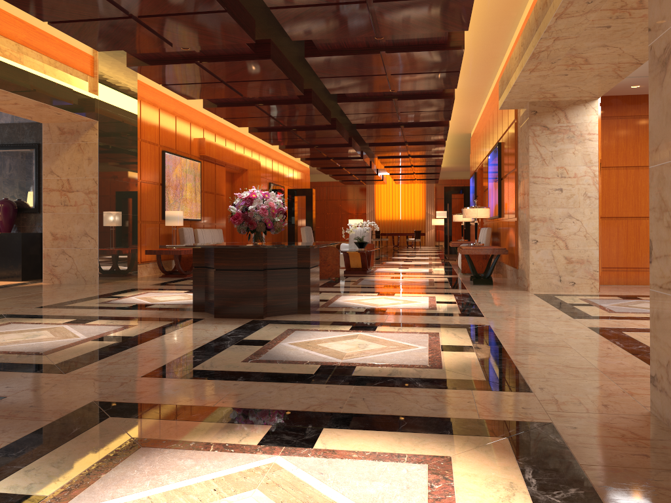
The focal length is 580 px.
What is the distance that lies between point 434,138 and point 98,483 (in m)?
13.9

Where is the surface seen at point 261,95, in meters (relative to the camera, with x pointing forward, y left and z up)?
(10.29, 1.32, 2.35)

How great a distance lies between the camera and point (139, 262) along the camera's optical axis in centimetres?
1129

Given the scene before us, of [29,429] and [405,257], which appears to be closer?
[29,429]

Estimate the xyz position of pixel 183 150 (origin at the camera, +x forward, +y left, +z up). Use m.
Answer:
(13.27, 3.47, 1.78)

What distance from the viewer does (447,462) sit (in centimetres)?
223

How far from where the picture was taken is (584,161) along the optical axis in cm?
823

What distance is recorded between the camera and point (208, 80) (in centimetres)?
921

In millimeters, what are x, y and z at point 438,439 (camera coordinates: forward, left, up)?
(2462, -435, -897)

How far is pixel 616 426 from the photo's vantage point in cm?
262

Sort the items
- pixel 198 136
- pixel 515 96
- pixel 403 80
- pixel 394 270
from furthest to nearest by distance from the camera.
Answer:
pixel 198 136
pixel 394 270
pixel 403 80
pixel 515 96

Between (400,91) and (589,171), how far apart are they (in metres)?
3.66

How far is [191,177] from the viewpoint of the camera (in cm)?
1358

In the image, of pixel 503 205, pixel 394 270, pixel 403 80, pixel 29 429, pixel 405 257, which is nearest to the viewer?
pixel 29 429

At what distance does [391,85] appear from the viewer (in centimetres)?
970

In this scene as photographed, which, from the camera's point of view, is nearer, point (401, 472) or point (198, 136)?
point (401, 472)

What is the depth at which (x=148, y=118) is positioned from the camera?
11.6m

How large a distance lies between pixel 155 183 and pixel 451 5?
772 cm

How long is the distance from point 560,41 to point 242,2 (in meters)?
4.63

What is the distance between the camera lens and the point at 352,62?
326 inches

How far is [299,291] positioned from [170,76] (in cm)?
467

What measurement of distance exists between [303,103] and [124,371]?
8.03 metres

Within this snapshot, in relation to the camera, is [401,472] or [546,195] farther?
[546,195]
